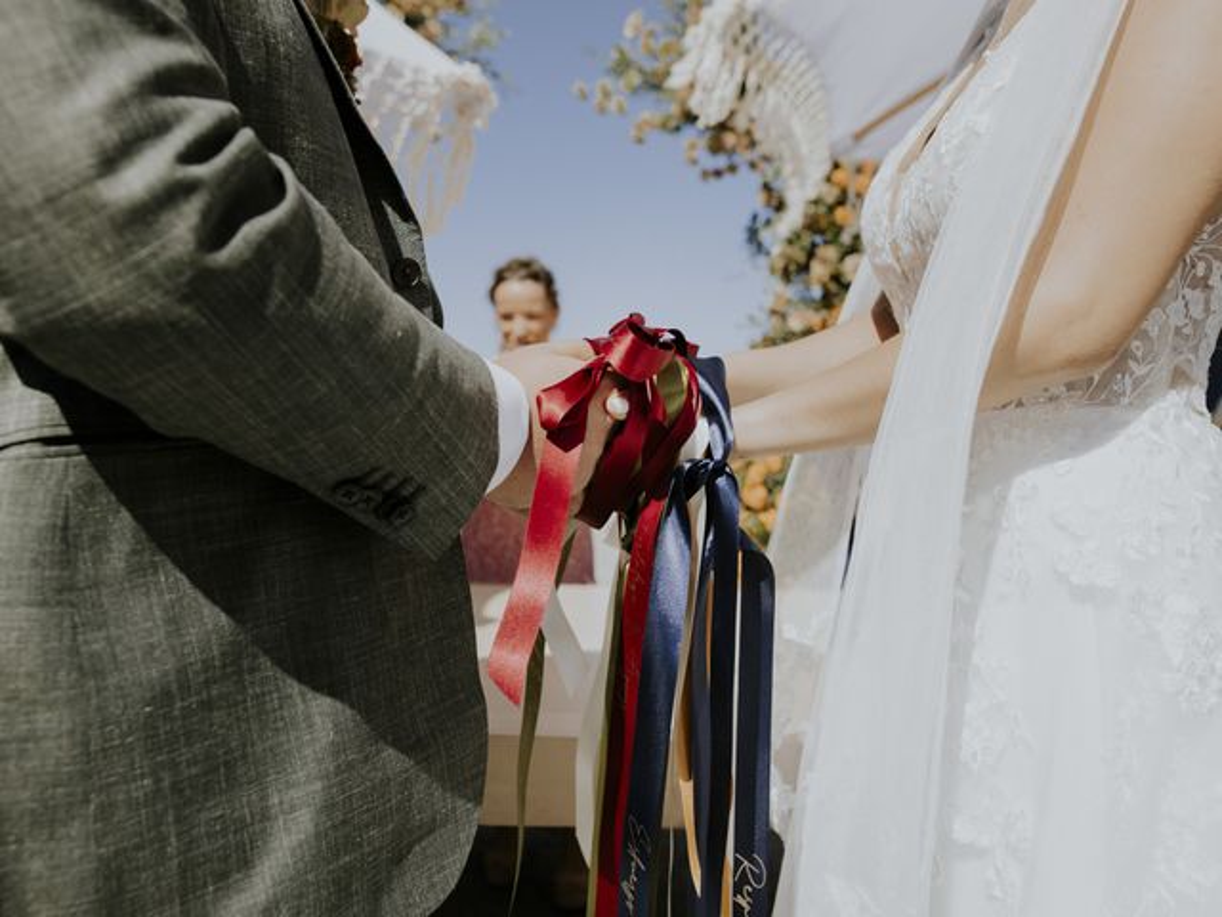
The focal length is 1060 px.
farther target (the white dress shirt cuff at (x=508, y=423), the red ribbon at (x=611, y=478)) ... the red ribbon
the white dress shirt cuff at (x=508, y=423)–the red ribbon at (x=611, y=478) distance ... 5 in
